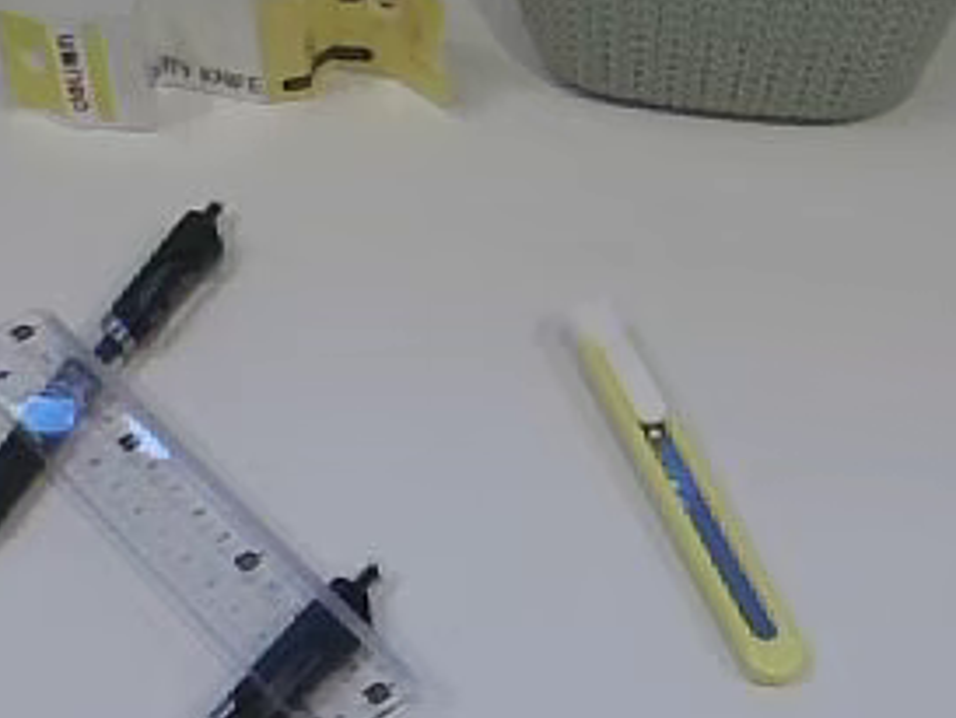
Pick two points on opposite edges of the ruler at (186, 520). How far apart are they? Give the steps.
True size ≈ 2.9 cm
Edges: (139, 567), (222, 486)
Size in pixels = √((222 - 139)² + (567 - 486)²) = 116 px
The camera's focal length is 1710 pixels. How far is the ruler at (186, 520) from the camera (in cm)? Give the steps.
Depth = focal length · true size / size in pixels = 1710 · 2.9 / 116 = 42.8 cm
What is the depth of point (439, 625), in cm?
41.0
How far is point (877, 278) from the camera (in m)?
0.492
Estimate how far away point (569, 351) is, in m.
0.469
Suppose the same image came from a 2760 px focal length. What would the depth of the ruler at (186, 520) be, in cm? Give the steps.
Depth = focal length · true size / size in pixels = 2760 · 2.9 / 116 = 69.0 cm
